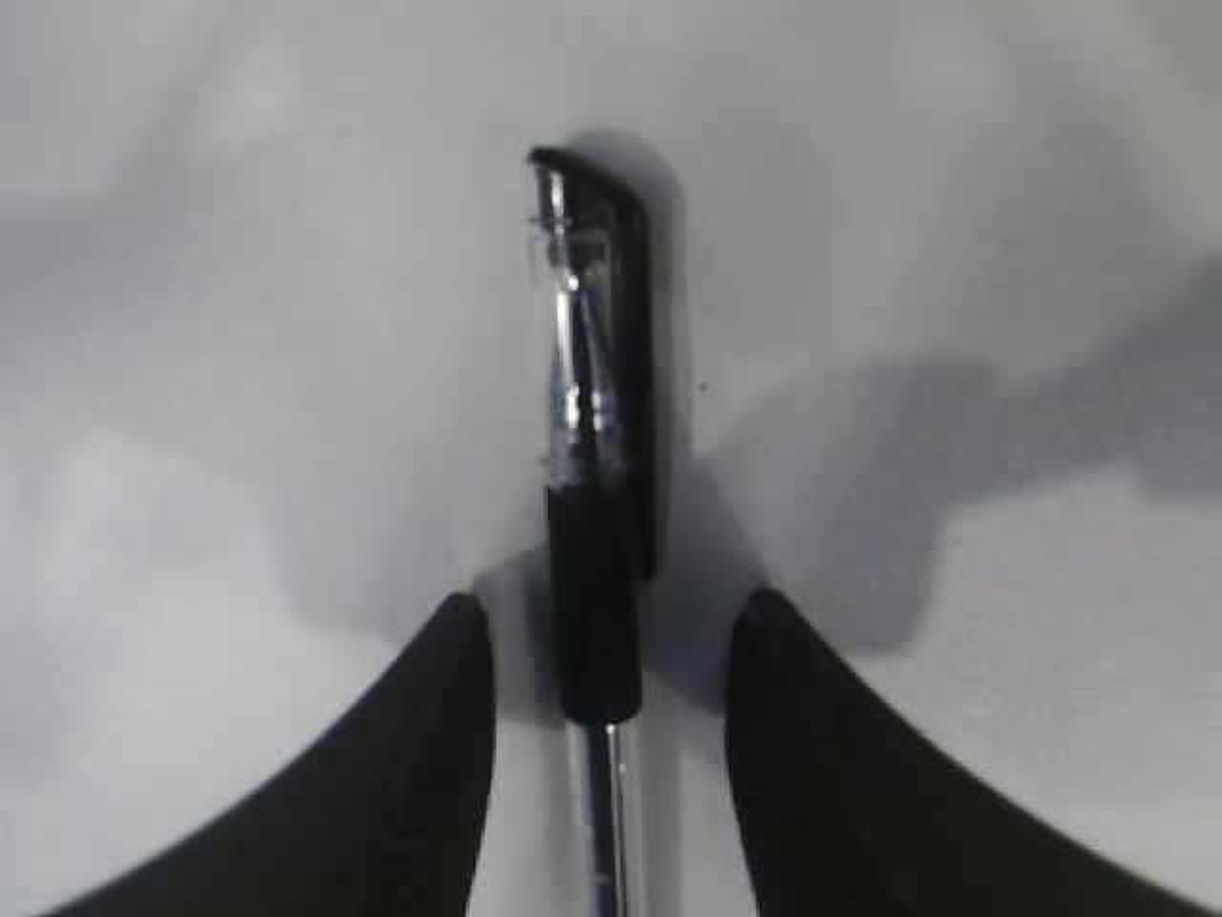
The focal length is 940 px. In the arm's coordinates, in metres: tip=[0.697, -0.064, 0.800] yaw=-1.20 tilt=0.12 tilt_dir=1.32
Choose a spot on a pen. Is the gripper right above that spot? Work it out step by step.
Pen: pixel (596, 575)
Where the gripper would land: (605, 618)
Error right in the image ≈ 0.000 m
Error up in the image ≈ 0.011 m
Image right, in the arm's axes = (cos(yaw), sin(yaw)) = (cos(-1.20), sin(-1.20)) = (0.362, -0.932)
Image up, in the arm's axes = (-sin(yaw), cos(yaw)) = (0.932, 0.362)
Move = error right × image right + error up × image up = 0.000 × (0.362, -0.932) + 0.011 × (0.932, 0.362) = (0.010, 0.004) m
Goal = tip + move = (0.697, -0.064) + (0.010, 0.004) = (0.707, -0.060) m
Length of the move = √(0.010² + 0.004²) = 0.011 m
Lined up (within 0.02 m)? 0.011 < 0.02, so yes
